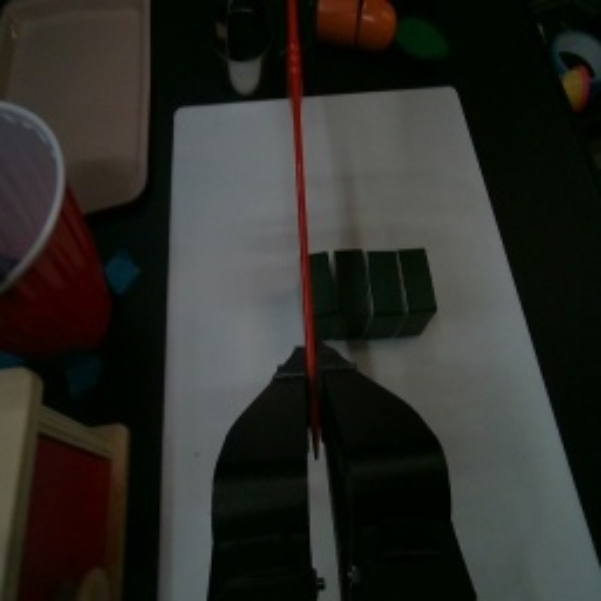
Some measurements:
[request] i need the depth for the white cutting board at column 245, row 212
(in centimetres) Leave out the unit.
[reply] 31.6
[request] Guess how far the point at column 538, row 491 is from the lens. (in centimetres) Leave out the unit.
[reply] 23.2
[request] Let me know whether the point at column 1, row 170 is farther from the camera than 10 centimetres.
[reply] yes
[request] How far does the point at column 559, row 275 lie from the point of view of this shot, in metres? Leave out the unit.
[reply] 0.288
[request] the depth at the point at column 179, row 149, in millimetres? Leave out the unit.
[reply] 341
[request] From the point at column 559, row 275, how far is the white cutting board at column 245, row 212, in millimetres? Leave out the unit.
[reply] 262
